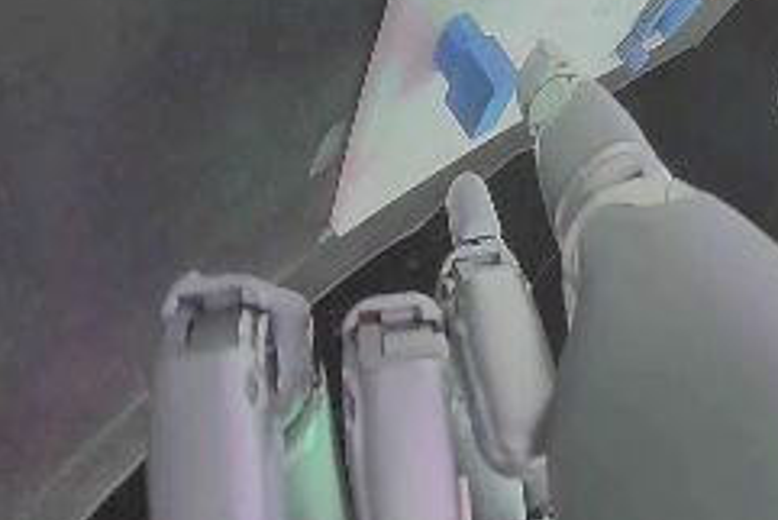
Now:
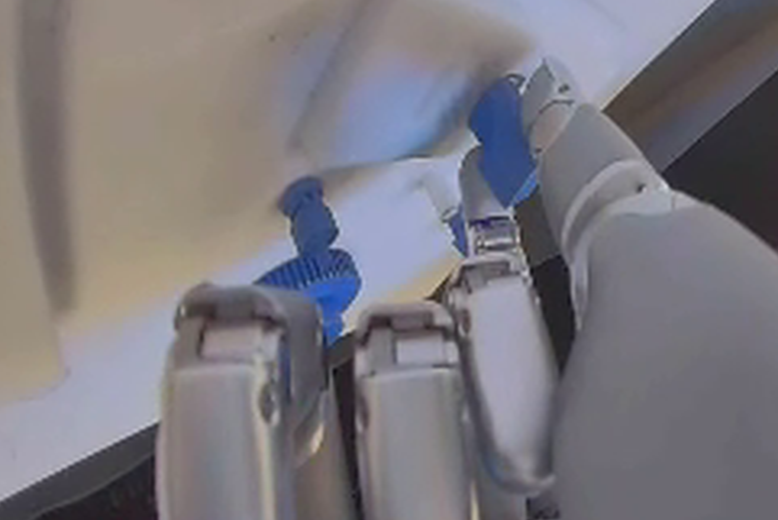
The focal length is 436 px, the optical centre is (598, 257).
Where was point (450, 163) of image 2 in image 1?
out of view
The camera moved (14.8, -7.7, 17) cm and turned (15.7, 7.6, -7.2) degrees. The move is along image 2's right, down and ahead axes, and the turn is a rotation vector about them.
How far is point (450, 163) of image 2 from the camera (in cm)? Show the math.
In image 1: out of view, so can't triangulate
Depth by eye ≈ 16.9 cm
